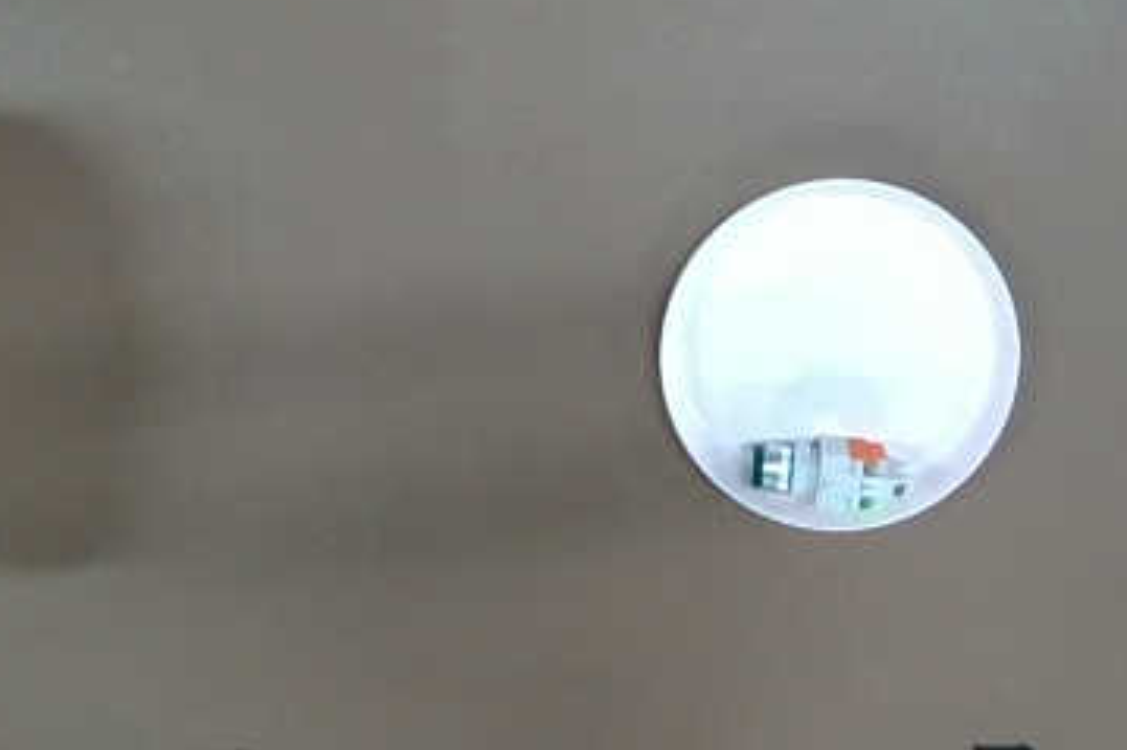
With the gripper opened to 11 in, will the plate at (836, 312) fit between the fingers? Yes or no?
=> yes
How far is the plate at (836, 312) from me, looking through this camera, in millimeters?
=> 633
